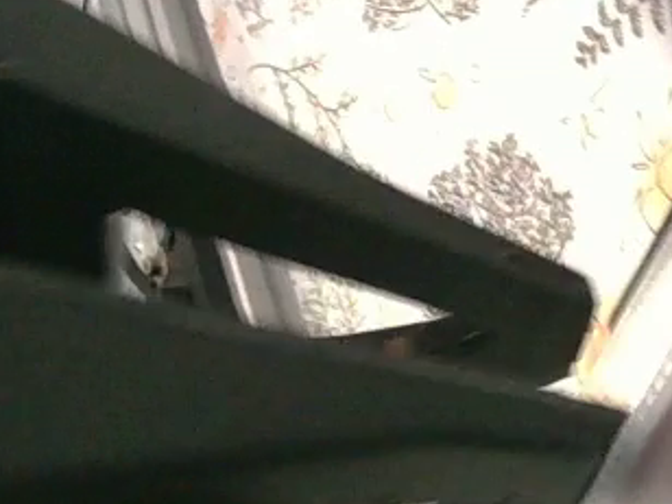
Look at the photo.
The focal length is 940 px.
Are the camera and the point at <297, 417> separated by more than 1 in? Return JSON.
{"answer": true}
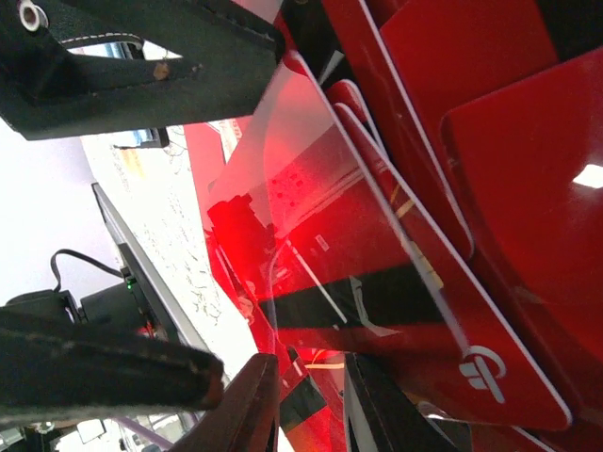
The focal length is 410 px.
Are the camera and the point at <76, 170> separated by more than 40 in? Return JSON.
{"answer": false}
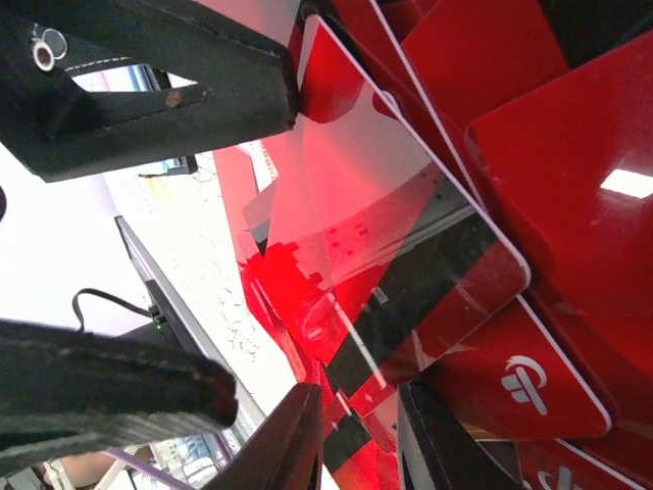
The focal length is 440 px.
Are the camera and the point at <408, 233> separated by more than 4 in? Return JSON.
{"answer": false}
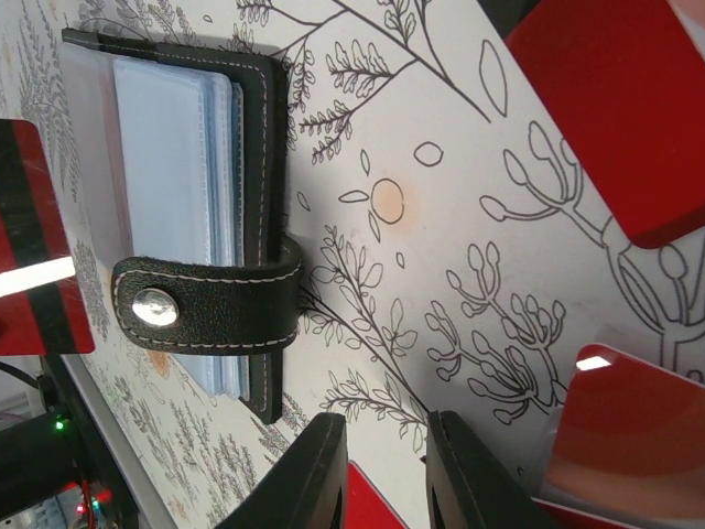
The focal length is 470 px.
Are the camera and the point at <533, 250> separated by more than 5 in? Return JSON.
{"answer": false}
